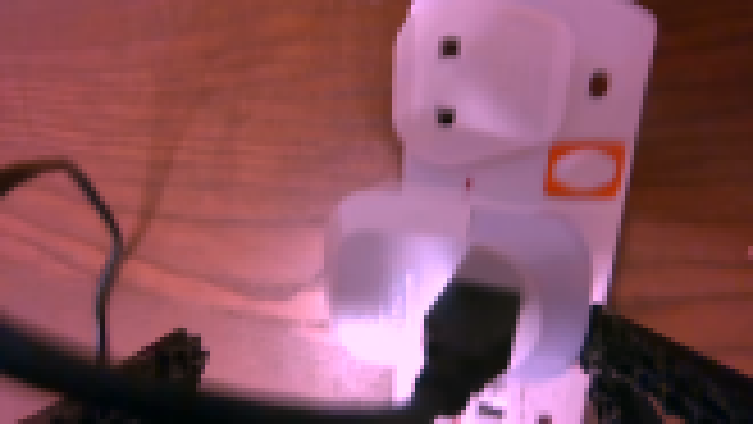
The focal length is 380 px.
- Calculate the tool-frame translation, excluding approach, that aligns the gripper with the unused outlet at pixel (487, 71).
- 3.1 cm right / 6.2 cm up
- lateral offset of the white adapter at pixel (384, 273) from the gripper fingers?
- 0.3 cm right
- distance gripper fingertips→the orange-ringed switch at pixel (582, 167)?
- 7.4 cm
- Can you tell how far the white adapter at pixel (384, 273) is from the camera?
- 9.6 cm
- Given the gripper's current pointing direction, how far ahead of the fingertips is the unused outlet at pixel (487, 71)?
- 3.7 cm
